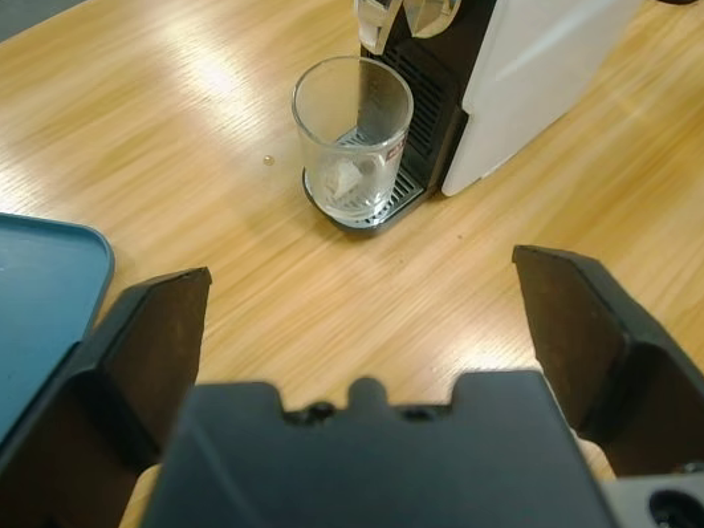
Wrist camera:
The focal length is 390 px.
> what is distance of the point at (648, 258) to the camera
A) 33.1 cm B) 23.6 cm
A
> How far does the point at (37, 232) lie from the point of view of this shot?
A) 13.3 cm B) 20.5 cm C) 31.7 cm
C
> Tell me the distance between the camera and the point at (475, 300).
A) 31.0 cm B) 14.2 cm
A
